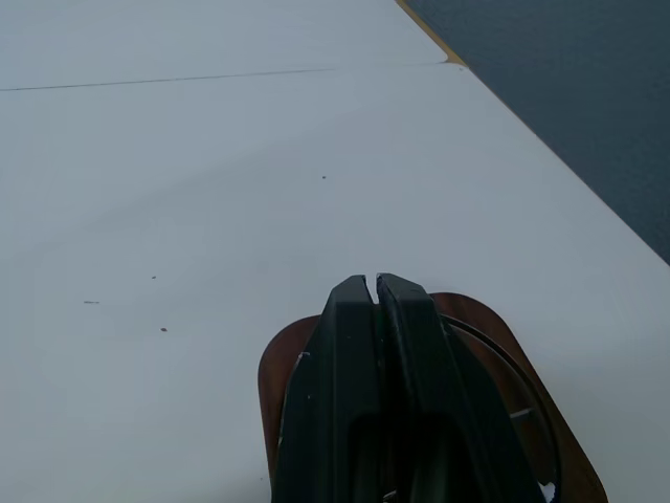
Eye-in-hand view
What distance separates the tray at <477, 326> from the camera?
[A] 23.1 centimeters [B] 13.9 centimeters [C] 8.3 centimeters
B
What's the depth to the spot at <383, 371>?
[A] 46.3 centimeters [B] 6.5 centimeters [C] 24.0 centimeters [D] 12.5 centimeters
B
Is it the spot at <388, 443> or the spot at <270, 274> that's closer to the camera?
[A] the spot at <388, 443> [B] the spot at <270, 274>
A
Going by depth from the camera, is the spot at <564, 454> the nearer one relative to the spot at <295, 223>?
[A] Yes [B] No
A
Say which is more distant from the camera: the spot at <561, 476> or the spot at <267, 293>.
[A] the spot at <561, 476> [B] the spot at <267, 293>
B
